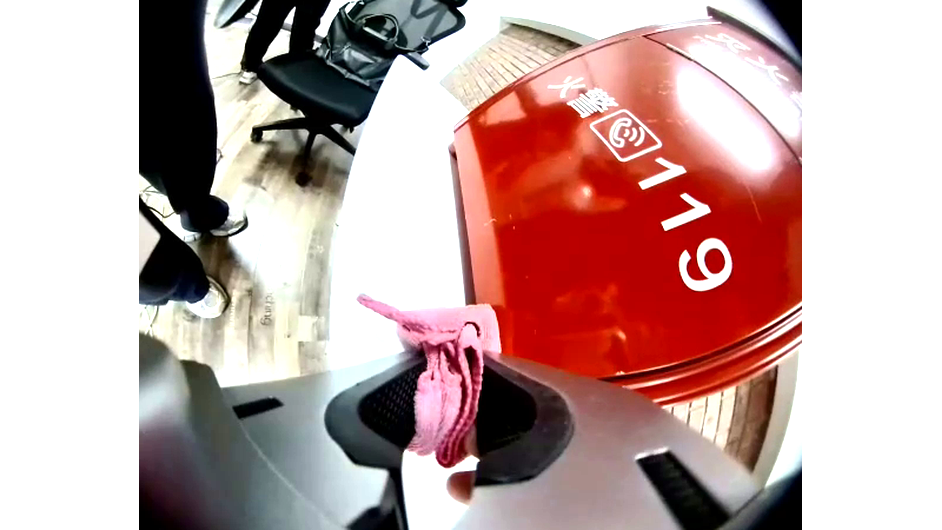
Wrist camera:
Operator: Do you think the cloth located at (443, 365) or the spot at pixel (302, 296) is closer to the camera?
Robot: The closer one is the cloth located at (443, 365).
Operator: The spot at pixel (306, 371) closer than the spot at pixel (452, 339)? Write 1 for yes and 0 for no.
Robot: 0
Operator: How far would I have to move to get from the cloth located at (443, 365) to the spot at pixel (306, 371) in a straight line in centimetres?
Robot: Around 79.8 centimetres, point to point.
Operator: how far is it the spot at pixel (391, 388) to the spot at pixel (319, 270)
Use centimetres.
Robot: Straight line: 83.6 centimetres.
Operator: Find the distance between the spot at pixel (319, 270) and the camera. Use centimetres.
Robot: Roughly 62.0 centimetres.
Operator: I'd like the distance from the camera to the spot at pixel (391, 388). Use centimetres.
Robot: The spot at pixel (391, 388) sits about 6.2 centimetres away.
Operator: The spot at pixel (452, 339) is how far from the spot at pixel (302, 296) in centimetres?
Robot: Somewhere around 80.2 centimetres.
